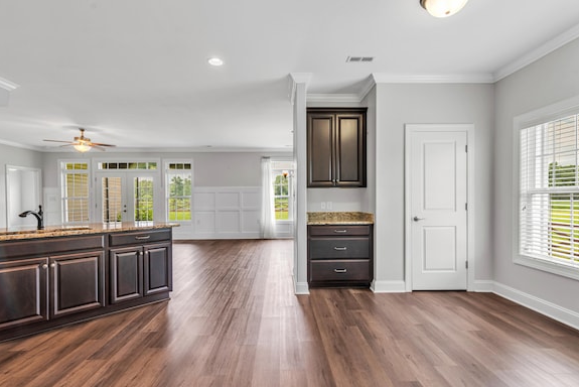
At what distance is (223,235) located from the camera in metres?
8.22

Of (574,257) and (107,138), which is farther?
(107,138)

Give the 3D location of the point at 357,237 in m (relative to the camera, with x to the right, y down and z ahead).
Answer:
(0.89, 0.57, 3.72)

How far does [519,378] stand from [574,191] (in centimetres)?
185

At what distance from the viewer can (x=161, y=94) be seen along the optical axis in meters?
4.14

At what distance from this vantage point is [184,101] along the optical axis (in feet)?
14.5

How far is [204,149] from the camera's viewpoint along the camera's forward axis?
8.25m

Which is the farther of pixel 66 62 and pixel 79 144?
pixel 79 144

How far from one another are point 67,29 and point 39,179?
299 inches

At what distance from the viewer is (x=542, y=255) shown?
296cm

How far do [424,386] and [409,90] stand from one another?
10.4ft

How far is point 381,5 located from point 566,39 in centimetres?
186

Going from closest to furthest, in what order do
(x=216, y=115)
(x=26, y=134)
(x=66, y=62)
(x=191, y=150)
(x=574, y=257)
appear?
(x=574, y=257)
(x=66, y=62)
(x=216, y=115)
(x=26, y=134)
(x=191, y=150)

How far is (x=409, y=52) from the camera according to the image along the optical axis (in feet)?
10.00

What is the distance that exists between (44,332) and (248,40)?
10.6 ft

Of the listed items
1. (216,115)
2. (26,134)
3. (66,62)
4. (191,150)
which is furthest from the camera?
(191,150)

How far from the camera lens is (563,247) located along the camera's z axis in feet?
9.02

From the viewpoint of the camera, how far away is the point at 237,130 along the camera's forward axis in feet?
20.6

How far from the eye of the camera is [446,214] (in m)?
3.56

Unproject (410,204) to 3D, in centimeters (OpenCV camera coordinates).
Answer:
(150, 13, 357)

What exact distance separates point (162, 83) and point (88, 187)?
615 cm

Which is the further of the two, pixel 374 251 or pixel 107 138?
pixel 107 138

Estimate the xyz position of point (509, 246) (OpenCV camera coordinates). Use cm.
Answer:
(254, 62, 333)
